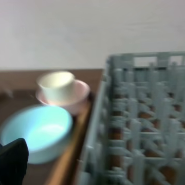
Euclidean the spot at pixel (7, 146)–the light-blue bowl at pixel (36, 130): 28.6 centimeters
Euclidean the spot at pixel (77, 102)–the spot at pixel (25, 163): 27.3 centimeters
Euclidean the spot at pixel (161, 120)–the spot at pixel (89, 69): 37.2 centimeters
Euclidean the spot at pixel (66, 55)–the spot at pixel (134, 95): 34.4 centimeters
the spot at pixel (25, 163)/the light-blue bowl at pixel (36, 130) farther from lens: the light-blue bowl at pixel (36, 130)
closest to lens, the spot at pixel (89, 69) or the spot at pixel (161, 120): the spot at pixel (161, 120)
